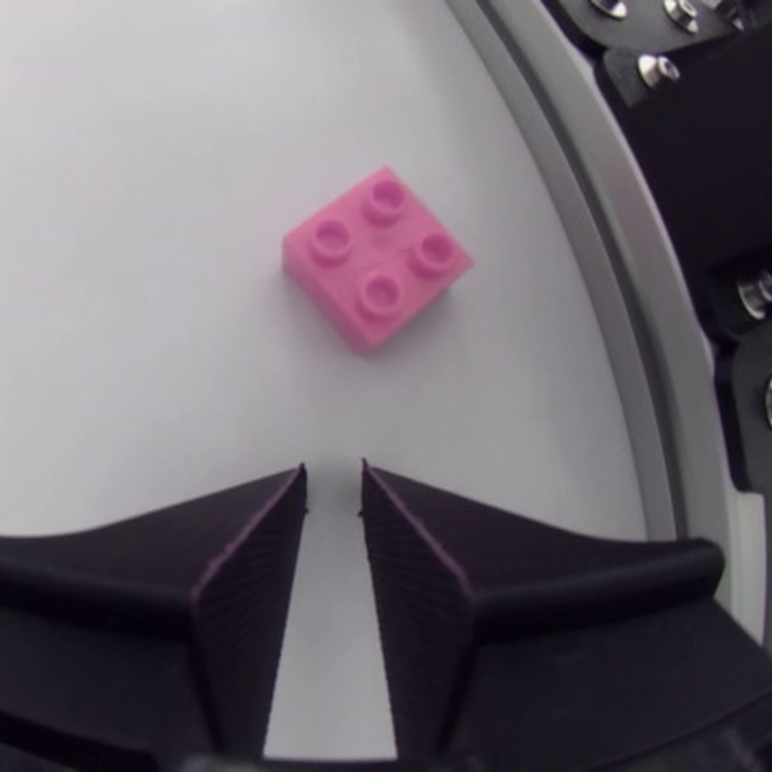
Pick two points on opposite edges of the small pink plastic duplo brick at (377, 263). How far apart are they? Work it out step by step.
True size: about 3.1 cm
Edges: (327, 205), (420, 312)
Apparent size = sqrt((420 - 327)^2 + (312 - 205)^2) = 142 px
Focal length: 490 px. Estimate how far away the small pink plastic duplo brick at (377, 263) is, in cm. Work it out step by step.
Depth = focal length * true size / apparent size = 490 * 3.1 / 142 = 10.7 cm
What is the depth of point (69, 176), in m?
0.119
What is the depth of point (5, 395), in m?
0.109
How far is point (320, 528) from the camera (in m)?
0.114
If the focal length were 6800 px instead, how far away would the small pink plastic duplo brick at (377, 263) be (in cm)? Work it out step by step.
Depth = focal length * true size / apparent size = 6800 * 3.1 / 142 = 148.5 cm
